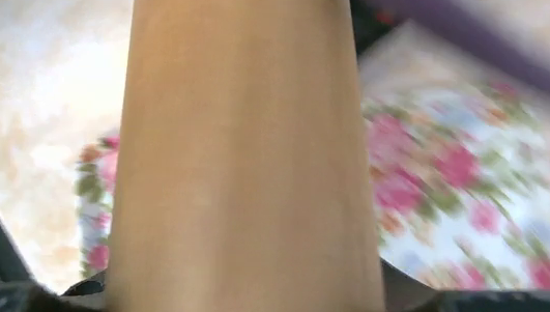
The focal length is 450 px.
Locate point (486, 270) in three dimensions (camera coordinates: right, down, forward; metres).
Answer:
(0.131, 0.071, 0.282)

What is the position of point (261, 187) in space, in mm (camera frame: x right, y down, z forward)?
(-2, 5, 67)

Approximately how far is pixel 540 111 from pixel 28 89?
14.03 inches

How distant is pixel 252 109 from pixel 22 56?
1.076ft

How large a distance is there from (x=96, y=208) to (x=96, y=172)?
0.084 feet

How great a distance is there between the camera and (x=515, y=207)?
282 mm

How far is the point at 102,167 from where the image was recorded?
31.7cm

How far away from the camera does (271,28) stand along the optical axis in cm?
7.9

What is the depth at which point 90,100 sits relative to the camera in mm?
322

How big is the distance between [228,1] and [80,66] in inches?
11.12

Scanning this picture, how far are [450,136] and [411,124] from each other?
25 millimetres

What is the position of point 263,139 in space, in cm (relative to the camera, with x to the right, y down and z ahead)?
(-0.2, -0.3, 7.0)

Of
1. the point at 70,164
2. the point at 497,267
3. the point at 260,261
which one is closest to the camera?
the point at 260,261

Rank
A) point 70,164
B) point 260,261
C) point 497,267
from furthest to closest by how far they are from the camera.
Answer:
1. point 70,164
2. point 497,267
3. point 260,261

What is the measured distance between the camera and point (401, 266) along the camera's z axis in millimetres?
288

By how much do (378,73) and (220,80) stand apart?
0.241 meters

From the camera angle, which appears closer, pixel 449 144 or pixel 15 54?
pixel 449 144

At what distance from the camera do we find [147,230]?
6.6 cm

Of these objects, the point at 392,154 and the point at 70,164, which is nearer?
the point at 392,154

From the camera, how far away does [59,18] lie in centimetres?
33.0

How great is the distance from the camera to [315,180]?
7.0cm

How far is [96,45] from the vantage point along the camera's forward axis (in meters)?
0.324

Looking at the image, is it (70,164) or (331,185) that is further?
(70,164)
